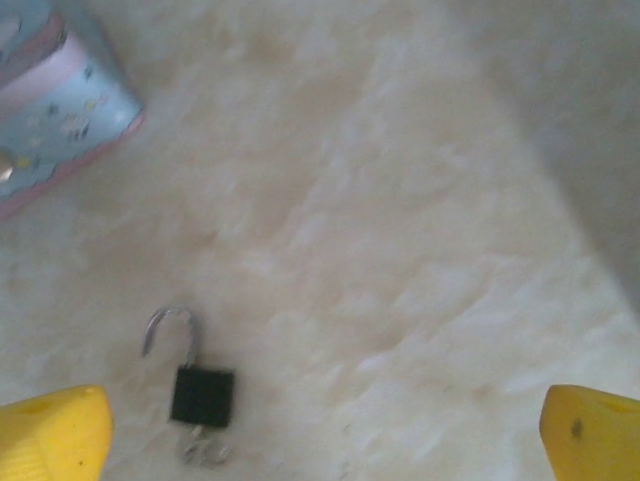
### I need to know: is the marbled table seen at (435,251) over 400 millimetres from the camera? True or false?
false

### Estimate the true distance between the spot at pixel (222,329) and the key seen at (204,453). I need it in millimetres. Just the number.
63

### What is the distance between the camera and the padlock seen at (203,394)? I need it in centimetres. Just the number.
22.2

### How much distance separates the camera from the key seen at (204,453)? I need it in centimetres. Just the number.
22.2

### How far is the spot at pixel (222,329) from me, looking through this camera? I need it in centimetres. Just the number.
24.0

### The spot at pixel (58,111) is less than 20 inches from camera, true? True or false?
true

